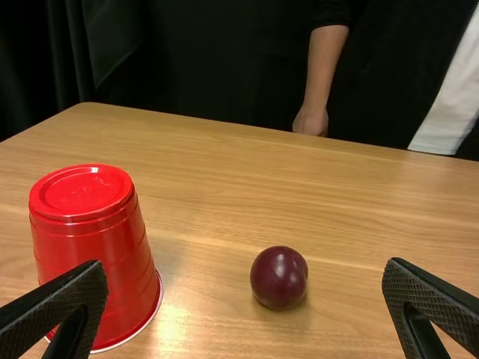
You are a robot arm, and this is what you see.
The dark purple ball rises 4.7 centimetres from the work surface.
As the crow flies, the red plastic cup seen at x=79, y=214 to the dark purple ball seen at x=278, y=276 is 15.4 centimetres.
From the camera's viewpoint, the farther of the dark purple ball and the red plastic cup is the dark purple ball.
